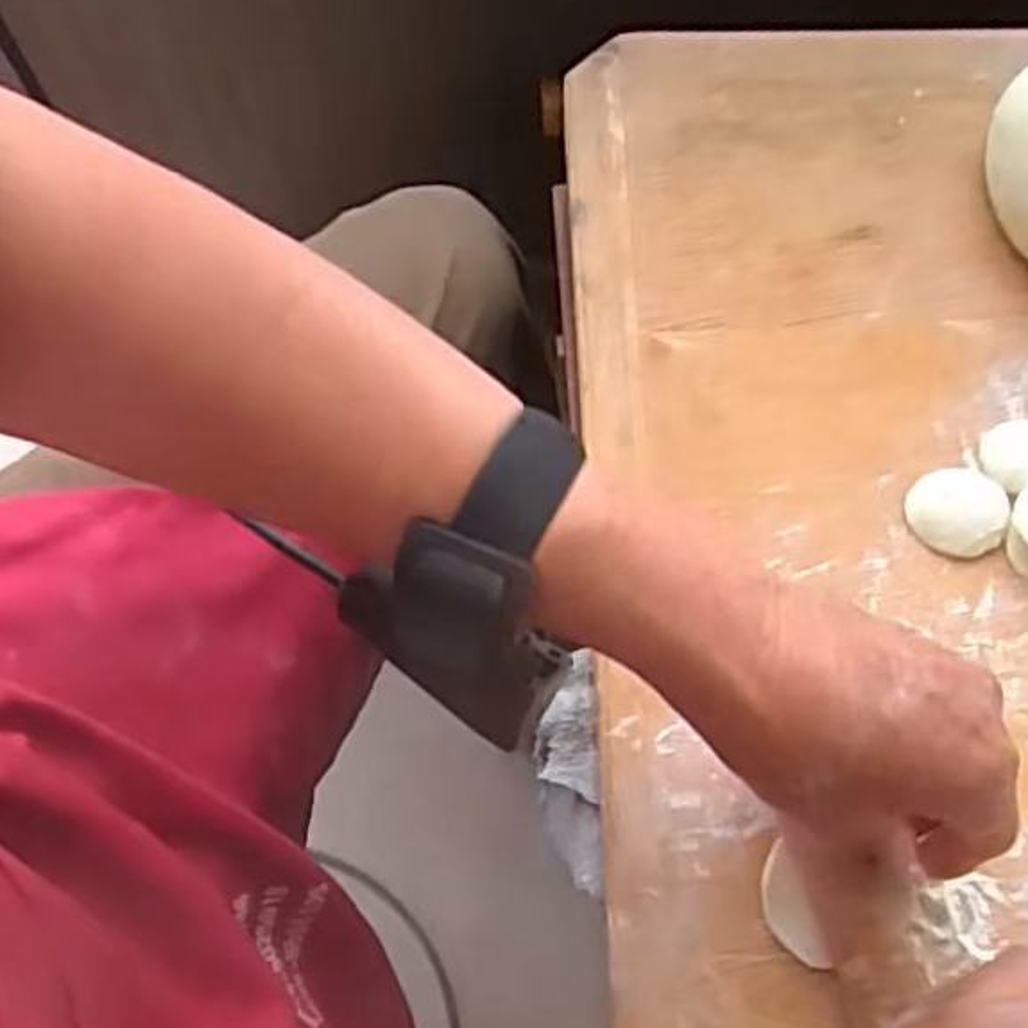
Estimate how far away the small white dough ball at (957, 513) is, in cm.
42.4
